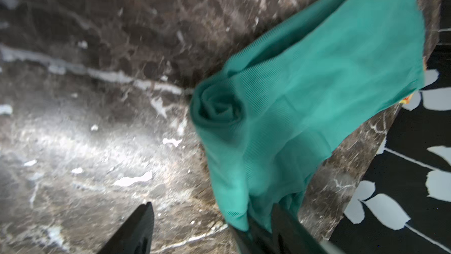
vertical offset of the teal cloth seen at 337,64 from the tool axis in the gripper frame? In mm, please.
Up 48 mm.

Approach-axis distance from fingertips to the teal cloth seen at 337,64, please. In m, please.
0.161 m.

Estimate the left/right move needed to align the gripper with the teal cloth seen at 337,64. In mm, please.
Right 154 mm.

